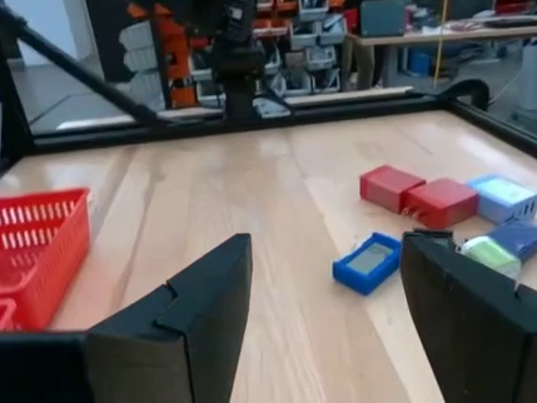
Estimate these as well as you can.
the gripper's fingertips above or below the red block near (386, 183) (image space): Below.
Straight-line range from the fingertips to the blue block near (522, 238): 30.0 cm.
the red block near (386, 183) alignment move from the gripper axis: Right by 9.4 cm, down by 9.8 cm.
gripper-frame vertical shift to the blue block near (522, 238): Down by 11.0 cm.
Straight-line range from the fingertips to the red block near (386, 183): 33.2 cm.
